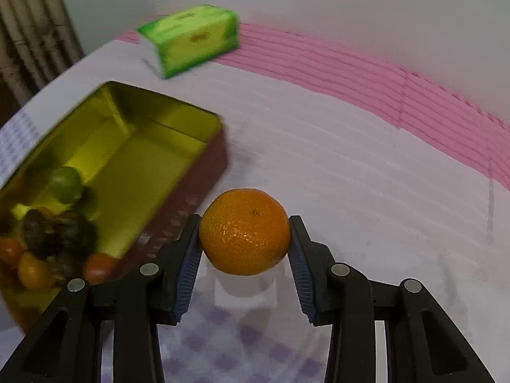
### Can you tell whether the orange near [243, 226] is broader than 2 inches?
no

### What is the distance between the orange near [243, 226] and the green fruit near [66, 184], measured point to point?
7.4 inches

